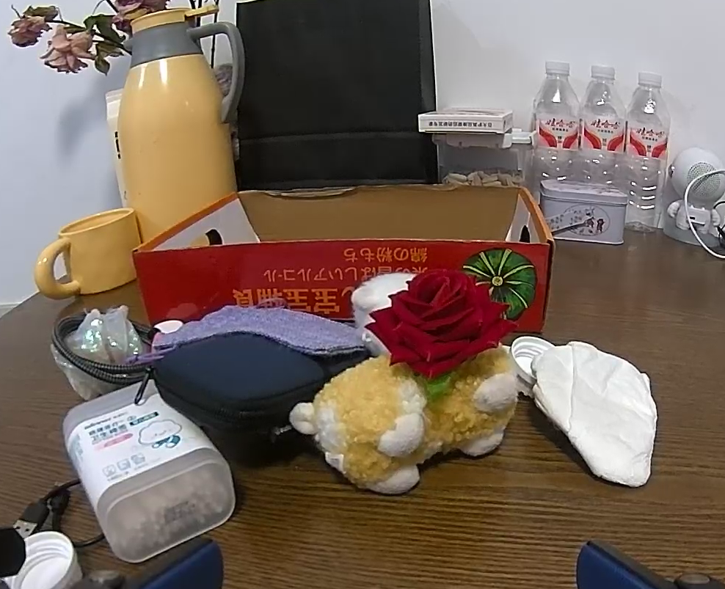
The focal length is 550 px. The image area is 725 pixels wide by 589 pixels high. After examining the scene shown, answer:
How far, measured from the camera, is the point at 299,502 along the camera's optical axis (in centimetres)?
23.9

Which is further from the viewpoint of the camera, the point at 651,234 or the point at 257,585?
the point at 651,234

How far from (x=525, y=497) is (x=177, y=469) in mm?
155

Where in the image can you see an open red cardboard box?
[343, 282]

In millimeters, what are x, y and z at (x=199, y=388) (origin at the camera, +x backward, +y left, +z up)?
(-242, 76, -41)

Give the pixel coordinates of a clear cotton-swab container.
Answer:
[148, 473]

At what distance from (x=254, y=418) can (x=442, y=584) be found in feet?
0.35

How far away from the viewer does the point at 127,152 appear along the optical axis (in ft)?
1.94

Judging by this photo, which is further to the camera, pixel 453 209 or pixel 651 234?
pixel 651 234

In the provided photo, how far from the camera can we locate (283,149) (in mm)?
704

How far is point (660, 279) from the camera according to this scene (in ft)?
1.65

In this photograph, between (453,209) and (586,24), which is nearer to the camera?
(453,209)

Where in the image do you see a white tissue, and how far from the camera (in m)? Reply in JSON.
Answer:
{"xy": [599, 411], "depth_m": 0.261}

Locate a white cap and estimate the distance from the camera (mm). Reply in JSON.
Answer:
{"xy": [42, 565], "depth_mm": 188}

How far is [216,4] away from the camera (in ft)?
1.83

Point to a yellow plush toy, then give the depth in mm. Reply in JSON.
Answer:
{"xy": [409, 422], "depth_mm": 221}

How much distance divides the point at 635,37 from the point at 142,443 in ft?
2.46

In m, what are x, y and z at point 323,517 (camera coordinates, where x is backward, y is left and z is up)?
(-0.229, 0.019, -0.099)

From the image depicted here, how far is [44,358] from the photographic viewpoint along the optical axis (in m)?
0.42

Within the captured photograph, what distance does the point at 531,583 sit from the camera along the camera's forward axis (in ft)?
0.60

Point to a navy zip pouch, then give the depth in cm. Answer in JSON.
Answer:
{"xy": [247, 378], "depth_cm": 25.1}

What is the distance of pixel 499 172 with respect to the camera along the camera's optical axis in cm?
63.6

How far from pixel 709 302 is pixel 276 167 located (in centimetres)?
54.3
